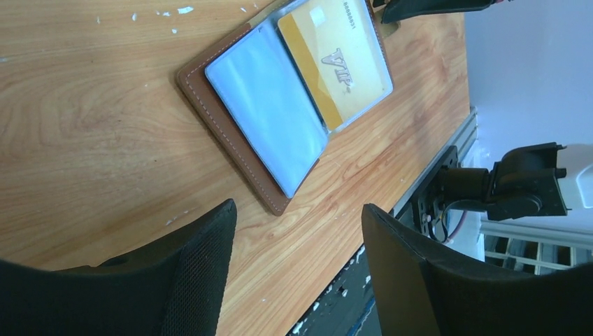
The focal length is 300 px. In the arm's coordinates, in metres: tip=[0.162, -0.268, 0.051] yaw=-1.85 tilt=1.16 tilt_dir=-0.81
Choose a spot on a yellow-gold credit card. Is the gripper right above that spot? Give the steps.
Yellow-gold credit card: at (326, 29)
Going straight down, the gripper lands at: (242, 203)
Error right in the image ≈ 0.042 m
Error up in the image ≈ 0.113 m
Image right, in the arm's axes = (cos(yaw), sin(yaw)) = (cos(-1.85), sin(-1.85)) = (-0.276, -0.961)
Image up, in the arm's axes = (-sin(yaw), cos(yaw)) = (0.961, -0.276)
Move = error right * image right + error up * image up = 0.042 * (-0.276, -0.961) + 0.113 * (0.961, -0.276) = (0.097, -0.072) m
Goal = tip + move = (0.162, -0.268) + (0.097, -0.072) = (0.259, -0.340) m
Distance to move = sqrt(0.097^2 + (-0.072)^2) = 0.121 m
Lined up (within 0.02 m)? 0.121 >= 0.02, so no
